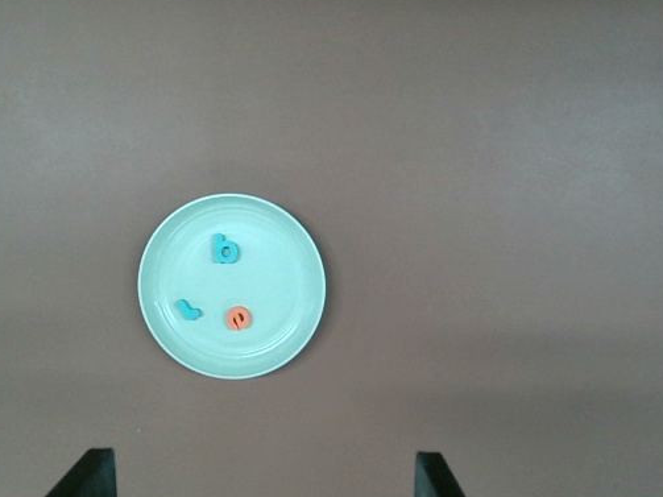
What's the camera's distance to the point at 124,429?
56.4 cm, roughly.
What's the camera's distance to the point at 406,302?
56.4 cm, roughly.
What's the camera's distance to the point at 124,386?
56.1 cm, roughly.
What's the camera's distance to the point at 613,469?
58.0 cm, roughly.
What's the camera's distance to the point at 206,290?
55.1 cm, roughly.
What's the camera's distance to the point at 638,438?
57.9 cm, roughly.
